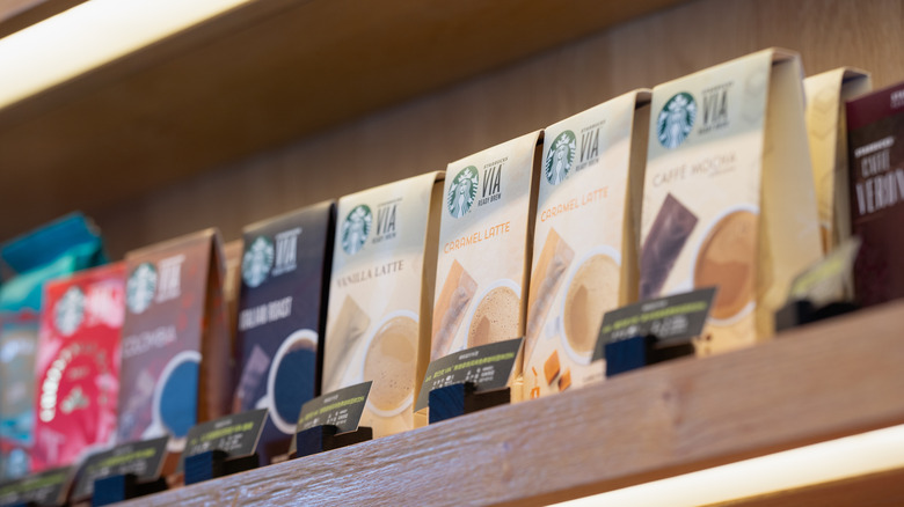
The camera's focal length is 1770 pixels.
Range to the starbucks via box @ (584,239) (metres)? 1.160 metres.
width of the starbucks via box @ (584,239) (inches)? 2.6 inches.
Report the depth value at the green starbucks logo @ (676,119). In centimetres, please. 112.8 centimetres.
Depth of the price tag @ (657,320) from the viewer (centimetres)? 104.6 centimetres.
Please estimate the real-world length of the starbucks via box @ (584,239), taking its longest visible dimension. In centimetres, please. 19.6 centimetres.
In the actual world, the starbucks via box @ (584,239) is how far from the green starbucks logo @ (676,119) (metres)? 0.100 metres.
